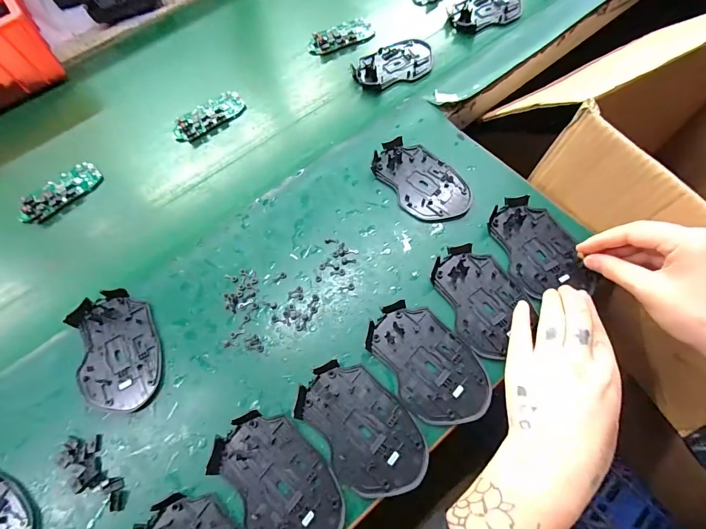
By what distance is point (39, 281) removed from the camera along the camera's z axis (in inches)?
16.11

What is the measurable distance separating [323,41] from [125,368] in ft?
1.562

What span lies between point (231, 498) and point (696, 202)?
442mm

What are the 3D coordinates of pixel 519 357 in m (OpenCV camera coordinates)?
(0.134, 0.075, 0.278)

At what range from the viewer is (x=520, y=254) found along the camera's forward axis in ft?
1.131

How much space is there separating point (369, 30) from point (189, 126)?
0.964ft

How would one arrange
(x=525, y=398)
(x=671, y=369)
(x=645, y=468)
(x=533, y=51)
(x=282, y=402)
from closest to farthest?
(x=525, y=398), (x=282, y=402), (x=671, y=369), (x=533, y=51), (x=645, y=468)

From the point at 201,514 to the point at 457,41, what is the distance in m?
0.619

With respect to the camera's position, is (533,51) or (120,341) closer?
(120,341)

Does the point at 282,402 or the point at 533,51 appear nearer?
the point at 282,402

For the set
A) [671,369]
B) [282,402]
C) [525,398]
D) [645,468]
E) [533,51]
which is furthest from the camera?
[645,468]

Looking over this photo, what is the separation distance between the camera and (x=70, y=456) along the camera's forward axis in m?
0.295

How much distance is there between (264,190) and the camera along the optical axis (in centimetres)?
39.5

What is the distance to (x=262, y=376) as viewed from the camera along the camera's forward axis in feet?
1.039

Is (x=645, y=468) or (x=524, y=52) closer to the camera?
(x=524, y=52)

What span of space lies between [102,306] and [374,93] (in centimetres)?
39.9

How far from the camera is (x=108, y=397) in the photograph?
0.312 metres

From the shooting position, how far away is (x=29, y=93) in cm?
48.4

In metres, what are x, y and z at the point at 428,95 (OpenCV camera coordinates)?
(0.095, -0.213, 0.438)

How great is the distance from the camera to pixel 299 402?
0.298m

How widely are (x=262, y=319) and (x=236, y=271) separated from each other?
59 mm

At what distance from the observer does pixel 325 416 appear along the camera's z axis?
29.6cm

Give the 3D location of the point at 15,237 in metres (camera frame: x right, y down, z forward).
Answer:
(-0.431, -0.034, 0.441)
